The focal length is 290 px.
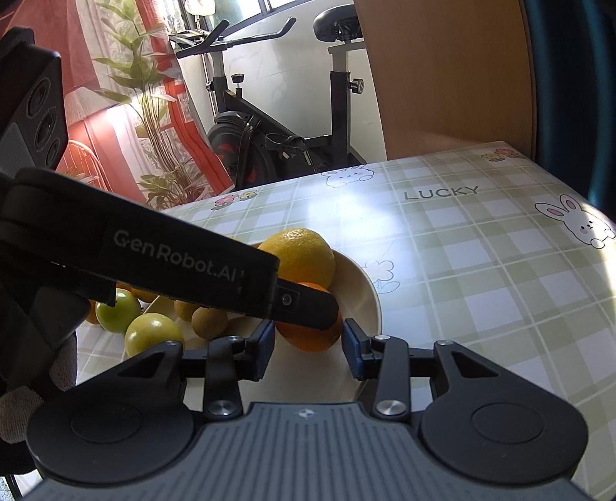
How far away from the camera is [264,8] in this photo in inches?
41.53

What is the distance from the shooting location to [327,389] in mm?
151

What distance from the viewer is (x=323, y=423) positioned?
2.06 inches

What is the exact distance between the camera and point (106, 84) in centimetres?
72.2

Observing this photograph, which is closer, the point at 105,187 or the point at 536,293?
the point at 536,293

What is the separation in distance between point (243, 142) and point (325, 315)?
45.41 inches

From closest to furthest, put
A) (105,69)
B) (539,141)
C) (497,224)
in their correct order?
(497,224)
(539,141)
(105,69)

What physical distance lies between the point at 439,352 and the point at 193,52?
3.598ft

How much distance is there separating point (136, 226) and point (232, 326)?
16.8 cm

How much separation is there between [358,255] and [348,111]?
78.4 cm

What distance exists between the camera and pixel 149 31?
77.4 cm

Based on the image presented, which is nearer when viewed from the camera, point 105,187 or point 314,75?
point 105,187

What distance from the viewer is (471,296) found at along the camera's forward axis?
177 millimetres

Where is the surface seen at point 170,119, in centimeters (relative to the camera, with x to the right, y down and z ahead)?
(-57.5, -57.5, 102.7)

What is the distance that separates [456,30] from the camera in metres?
0.318

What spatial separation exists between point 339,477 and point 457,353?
0.057 metres

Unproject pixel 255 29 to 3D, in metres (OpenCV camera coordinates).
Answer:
(-0.239, -1.078, 1.049)

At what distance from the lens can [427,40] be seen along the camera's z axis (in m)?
0.361

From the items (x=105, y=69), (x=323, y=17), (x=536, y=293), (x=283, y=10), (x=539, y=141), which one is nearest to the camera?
(x=536, y=293)

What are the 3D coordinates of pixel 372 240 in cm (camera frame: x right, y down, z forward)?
(6.1, -1.4, 26.3)

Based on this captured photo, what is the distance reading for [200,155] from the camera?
45.73 inches

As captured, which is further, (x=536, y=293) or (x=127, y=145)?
(x=127, y=145)

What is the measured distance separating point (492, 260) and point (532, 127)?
14.49 inches
